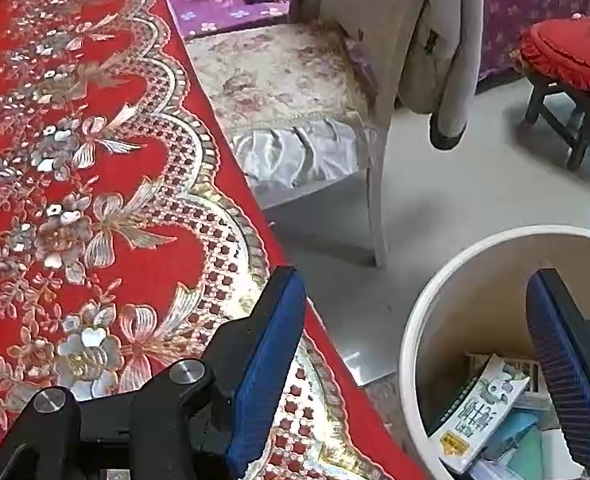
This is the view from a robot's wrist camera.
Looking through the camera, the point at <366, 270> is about 1.19m away.
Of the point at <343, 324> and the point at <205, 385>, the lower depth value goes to the point at <205, 385>.
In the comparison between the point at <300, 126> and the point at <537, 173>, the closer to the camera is the point at <300, 126>.
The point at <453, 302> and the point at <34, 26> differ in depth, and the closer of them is the point at <453, 302>.
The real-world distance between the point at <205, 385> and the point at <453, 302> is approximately 0.34m.
